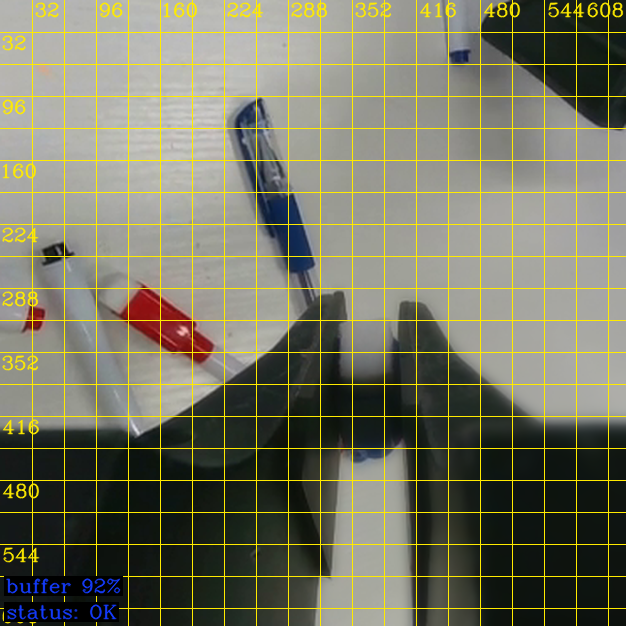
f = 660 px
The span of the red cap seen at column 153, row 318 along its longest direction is 1.3 in.
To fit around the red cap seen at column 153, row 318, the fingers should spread 0.5 in.
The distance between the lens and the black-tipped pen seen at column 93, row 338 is 8.1 in.
